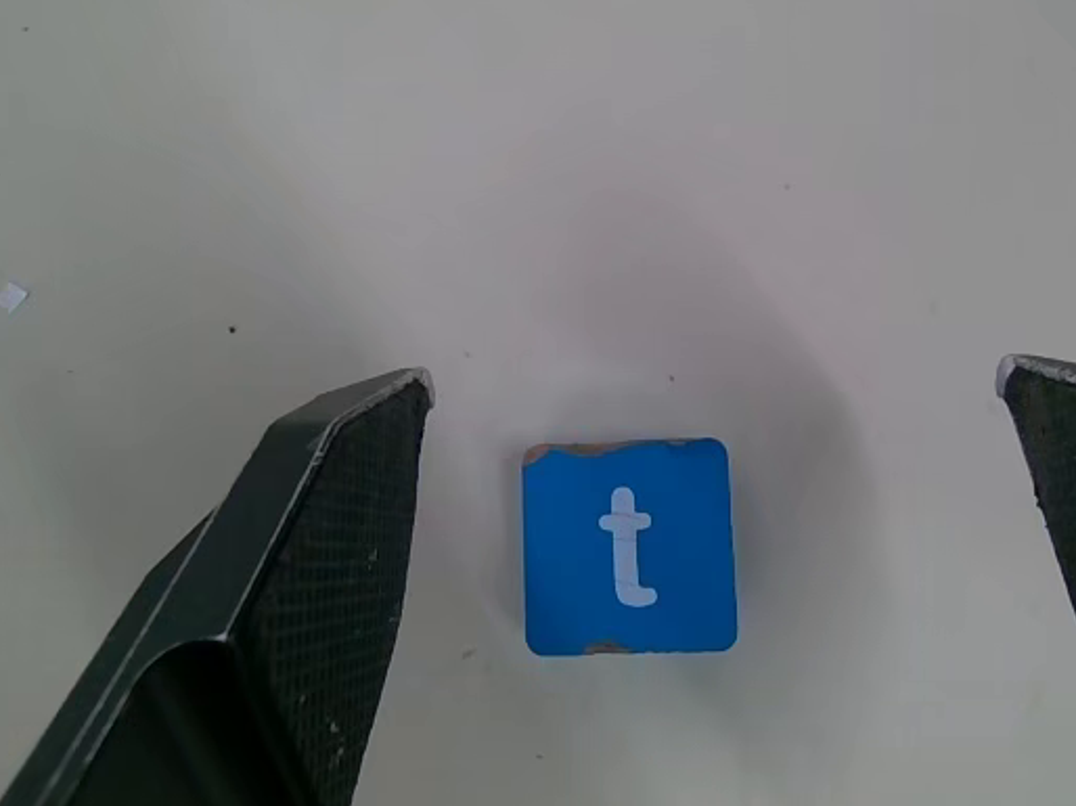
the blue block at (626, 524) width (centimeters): 3
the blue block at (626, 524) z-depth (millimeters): 112
